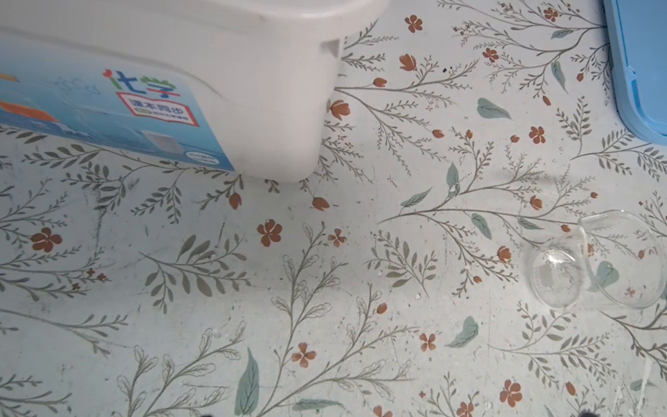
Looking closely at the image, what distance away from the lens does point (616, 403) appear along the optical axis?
22.6cm

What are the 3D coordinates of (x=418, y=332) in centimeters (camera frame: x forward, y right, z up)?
(23.8, 6.0, -8.0)

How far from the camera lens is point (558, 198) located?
10.82 inches

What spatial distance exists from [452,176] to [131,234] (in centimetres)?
22.5

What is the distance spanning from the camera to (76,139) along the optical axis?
0.822ft

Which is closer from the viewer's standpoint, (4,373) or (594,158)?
(4,373)

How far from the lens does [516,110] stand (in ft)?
0.979

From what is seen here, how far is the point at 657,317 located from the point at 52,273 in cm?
42.9

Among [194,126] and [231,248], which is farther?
[231,248]

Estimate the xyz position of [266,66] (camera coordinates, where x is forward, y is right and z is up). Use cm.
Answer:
(13.5, -2.2, 4.6)

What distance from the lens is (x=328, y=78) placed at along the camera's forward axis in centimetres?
15.0

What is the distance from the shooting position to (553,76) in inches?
12.28

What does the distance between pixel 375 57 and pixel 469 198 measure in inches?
5.34

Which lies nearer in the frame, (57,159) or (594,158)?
(57,159)

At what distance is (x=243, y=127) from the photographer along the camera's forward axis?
0.184 meters

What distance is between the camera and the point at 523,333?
0.788 feet

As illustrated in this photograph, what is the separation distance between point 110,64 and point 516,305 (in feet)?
0.870
